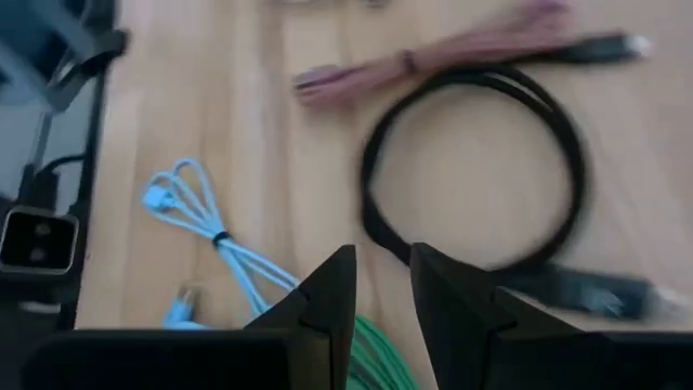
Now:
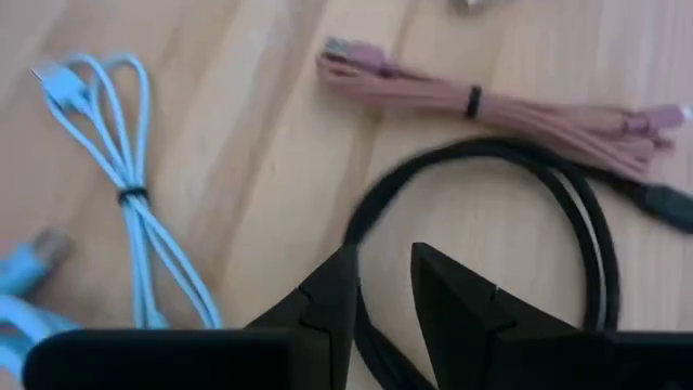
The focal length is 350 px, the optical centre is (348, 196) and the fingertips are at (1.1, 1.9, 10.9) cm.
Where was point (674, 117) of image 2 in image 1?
out of view
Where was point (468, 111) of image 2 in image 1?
[409, 69]
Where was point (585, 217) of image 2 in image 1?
[530, 94]
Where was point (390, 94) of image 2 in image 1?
[349, 88]
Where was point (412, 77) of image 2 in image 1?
[360, 69]
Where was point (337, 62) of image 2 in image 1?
[305, 87]
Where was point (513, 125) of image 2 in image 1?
[446, 59]
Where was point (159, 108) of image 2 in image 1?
[215, 182]
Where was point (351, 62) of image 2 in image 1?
[314, 82]
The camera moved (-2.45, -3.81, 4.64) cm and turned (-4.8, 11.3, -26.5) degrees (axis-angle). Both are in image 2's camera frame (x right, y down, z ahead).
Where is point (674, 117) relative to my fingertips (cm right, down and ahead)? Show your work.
Same point in image 1: out of view, so can't triangulate
Estimated depth: about 14.8 cm
Right of the camera = (x - centre x) * depth / focal length = (674 - 348) * 14.8 / 350 = 13.8 cm
Down from the camera = (y - centre y) * depth / focal length = (117 - 196) * 14.8 / 350 = -3.3 cm
Offset = (right, down, depth) - fingertips = (13.8, -3.3, 14.8) - (1.1, 1.9, 10.9) = (12.7, -5.2, 3.9) cm
Between the fingers? no
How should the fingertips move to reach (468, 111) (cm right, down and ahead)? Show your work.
Same point in image 1: (409, 69)
Lens distortion: small
Corrected for the turn = (409, 69) rotated by (4.8, -11.3, 26.5) degrees = (399, 66)
Parallax in x = 399 - 468 = -69 px
Pixels from centre = 399 - 348 = 51 px
Depth = (focal length * move right - pixels from centre * move ahead) / parallax = (350 * (-2.45) - 51 * 4.64) / (-69) = (-857.5 - 236.64) / (-69) = -1094.14 / (-69) = 15.9 cm
Right of the camera = (x - centre x) * depth / focal length = (468 - 348) * 15.9 / 350 = 5.5 cm
Down from the camera = (y - centre y) * depth / focal length = (111 - 196) * 15.9 / 350 = -3.9 cm
Offset = (right, down, depth) - fingertips = (5.5, -3.9, 15.9) - (1.1, 1.9, 10.9) = (4.4, -5.8, 5.0) cm
Between the fingers? no
